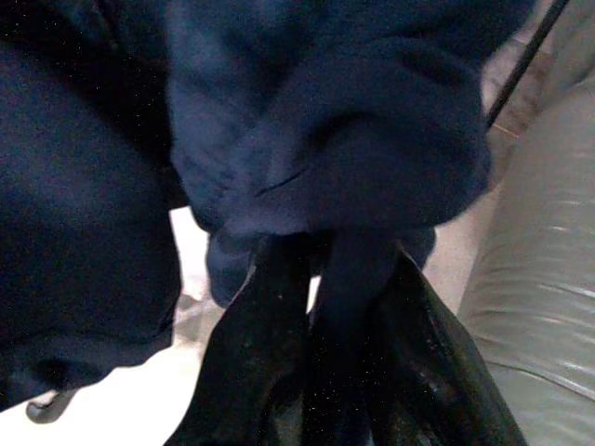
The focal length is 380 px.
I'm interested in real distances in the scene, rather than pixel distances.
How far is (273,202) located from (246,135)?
0.027m

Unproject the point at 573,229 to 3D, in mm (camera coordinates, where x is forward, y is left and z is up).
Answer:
(399, -292, -11)

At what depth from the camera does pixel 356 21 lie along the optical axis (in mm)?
67

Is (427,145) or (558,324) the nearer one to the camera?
(427,145)

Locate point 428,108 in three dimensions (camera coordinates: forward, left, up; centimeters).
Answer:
(6.1, -2.1, 1.8)

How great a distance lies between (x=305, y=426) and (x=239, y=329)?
2.0 centimetres

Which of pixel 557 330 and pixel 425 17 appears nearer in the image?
pixel 425 17

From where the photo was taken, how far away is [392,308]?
6.2 centimetres

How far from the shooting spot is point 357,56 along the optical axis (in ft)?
0.213

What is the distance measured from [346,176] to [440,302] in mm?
27

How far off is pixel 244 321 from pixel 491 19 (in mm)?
65

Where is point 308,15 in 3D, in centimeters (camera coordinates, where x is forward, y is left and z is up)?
(7.0, -0.2, 3.8)

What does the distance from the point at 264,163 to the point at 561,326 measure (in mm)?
405

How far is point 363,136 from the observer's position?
0.061 meters

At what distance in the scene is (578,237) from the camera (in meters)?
0.392

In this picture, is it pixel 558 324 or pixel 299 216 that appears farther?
pixel 558 324

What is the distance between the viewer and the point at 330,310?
6.7cm

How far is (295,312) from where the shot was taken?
0.202 ft

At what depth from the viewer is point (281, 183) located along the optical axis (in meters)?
0.075

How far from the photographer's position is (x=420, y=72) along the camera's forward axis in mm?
62

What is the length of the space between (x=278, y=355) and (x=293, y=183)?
0.099ft
